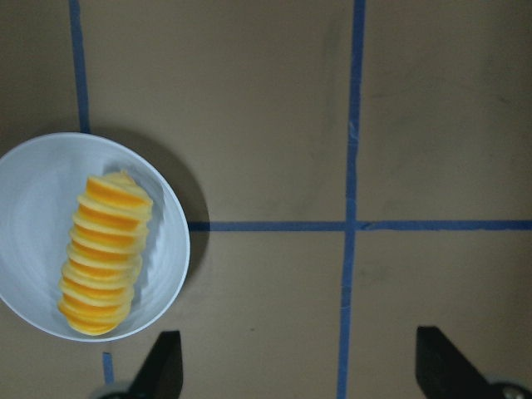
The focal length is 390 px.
Prompt: left or right of the gripper, the plate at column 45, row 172?
Response: Going by the photo, left.

Prompt: My fingers vs the ridged yellow-orange bread loaf: how far apart, left to right?
Response: About 0.157 m to the left, I think.

Prompt: For the plate, give the up-or-down offset from the gripper's boresight in the wrist image.
Response: Jog 0.060 m up.

Prompt: How far does the hand have to reach forward to get level with the plate?
Response: The plate is 0.207 m ahead.

Prompt: Along the gripper's forward direction, how far do the fingertips have left to the ridged yellow-orange bread loaf?
Response: Looks like 0.173 m.

